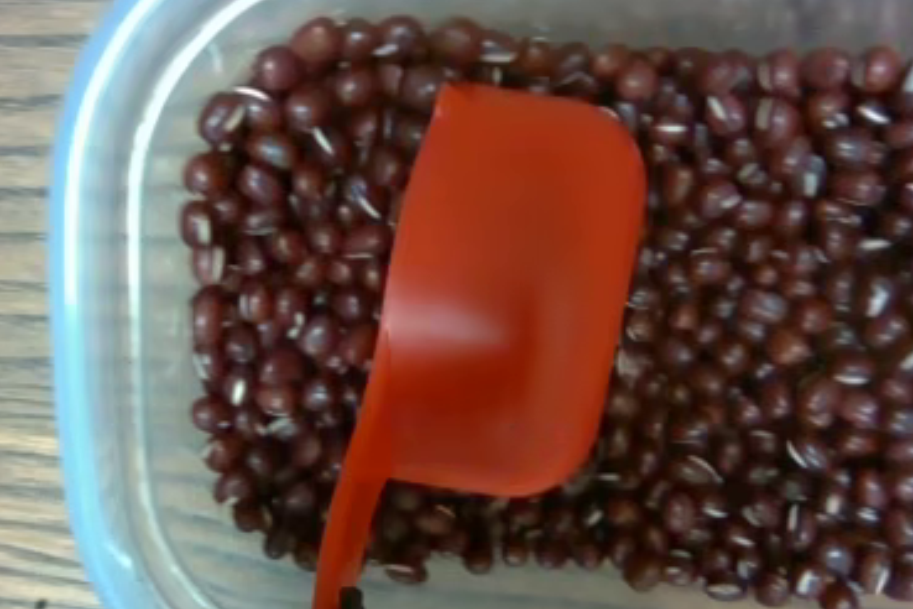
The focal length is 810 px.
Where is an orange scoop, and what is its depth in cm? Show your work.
Location: (518, 228)
Edges: (375, 362), (599, 416)
Span in the image = sqrt((599 - 375)**2 + (416 - 362)**2) = 230 px
True span ~ 3.4 cm
Distance from the camera = focal length * true span / span in the image = 810 * 3.4 / 230 = 12.0 cm
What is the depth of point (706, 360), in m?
0.137
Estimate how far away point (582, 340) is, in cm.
11.2
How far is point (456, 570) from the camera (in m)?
0.186
